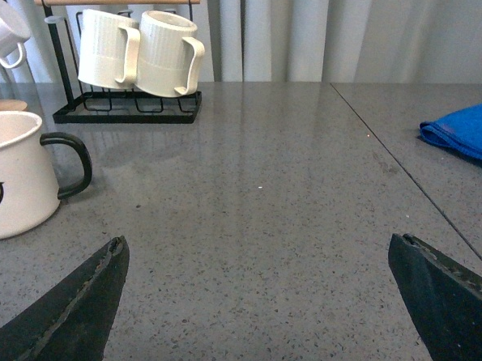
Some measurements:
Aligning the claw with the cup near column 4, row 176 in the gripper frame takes 176 mm left and 57 mm down.
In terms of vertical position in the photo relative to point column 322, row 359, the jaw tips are further up.
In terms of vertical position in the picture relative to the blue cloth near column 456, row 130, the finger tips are further down.
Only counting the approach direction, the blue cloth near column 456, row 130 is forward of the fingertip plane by 299 mm.
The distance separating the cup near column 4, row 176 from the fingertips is 228 mm.
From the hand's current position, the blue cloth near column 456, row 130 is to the right.
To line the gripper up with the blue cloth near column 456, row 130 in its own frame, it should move 285 mm right and 88 mm down.
